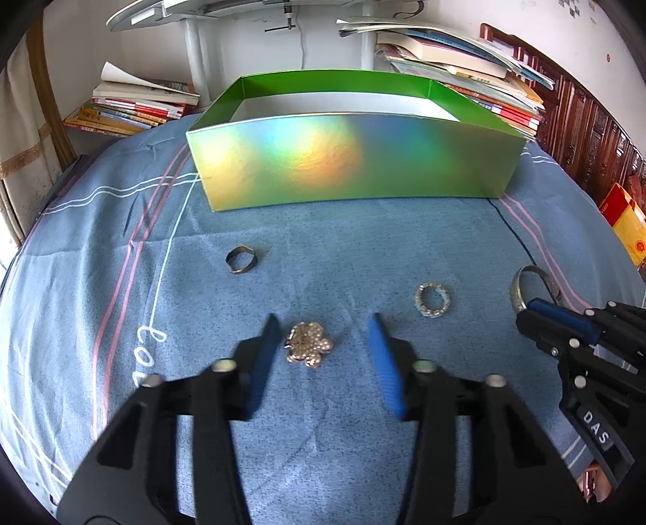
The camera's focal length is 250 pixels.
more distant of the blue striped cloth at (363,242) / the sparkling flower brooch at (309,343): blue striped cloth
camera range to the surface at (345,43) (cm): 39.5
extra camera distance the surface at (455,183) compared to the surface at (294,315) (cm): 5.1
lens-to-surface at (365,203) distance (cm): 19.0
